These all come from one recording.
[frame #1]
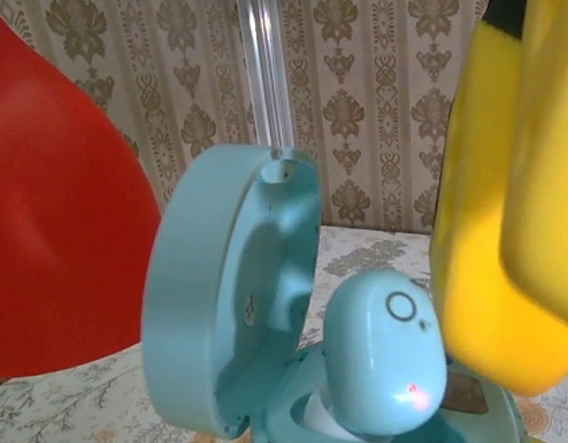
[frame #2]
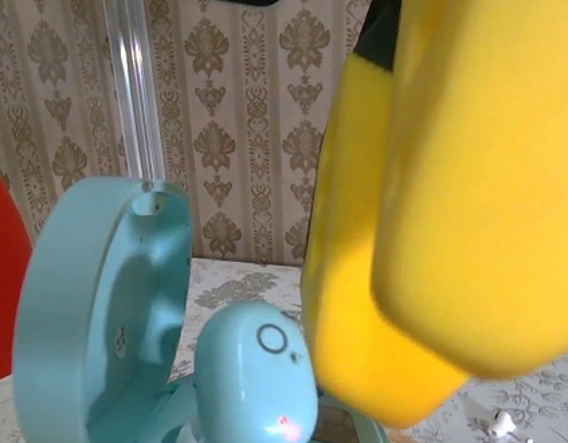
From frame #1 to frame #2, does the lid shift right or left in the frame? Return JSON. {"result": "left"}
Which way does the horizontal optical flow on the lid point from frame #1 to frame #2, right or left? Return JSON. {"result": "left"}
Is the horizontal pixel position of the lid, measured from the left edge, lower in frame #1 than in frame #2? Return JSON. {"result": "no"}
